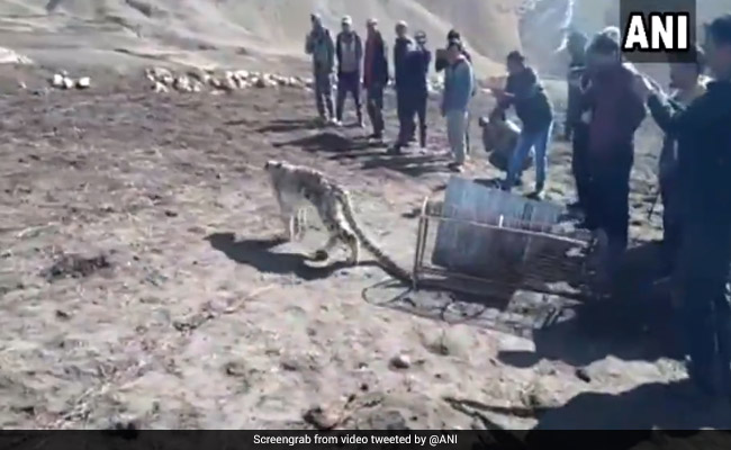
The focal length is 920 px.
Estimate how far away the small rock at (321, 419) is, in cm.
514.8
